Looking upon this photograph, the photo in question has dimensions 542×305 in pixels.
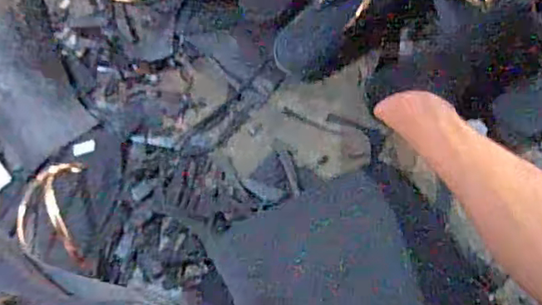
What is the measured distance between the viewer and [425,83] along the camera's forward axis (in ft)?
2.136

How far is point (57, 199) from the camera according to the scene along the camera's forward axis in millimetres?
656

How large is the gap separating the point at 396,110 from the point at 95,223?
34.9 cm

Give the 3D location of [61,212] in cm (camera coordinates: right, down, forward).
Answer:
(-21.5, 5.9, 65.4)

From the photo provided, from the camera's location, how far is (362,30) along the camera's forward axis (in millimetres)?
666

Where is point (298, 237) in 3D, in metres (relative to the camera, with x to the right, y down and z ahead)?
(0.033, 0.088, 0.602)

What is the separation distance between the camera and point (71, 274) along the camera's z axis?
0.645 metres

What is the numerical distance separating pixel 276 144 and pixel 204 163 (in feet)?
0.283

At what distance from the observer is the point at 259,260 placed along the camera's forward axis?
1.961 ft

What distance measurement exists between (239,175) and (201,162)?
0.162ft

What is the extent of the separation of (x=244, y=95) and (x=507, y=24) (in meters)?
0.339

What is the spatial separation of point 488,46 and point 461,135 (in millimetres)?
158

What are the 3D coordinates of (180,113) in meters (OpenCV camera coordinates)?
(-0.107, -0.051, 0.722)

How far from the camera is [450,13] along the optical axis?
2.086 feet

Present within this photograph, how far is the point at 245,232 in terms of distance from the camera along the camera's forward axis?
2.053ft

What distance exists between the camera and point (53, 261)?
0.643m

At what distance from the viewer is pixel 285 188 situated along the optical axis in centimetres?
65.1
